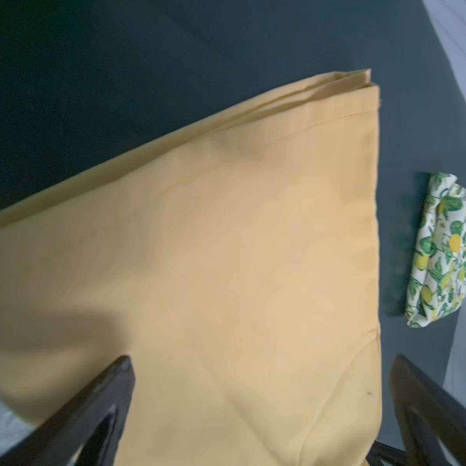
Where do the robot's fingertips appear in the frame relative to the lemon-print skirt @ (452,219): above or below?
below

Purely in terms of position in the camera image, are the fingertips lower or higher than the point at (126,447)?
higher

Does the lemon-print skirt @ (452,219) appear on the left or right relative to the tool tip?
right

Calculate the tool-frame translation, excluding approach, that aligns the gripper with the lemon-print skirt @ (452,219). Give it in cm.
23.1 cm to the right; 4.5 cm down

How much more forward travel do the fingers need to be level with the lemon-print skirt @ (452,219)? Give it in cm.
about 21.4 cm

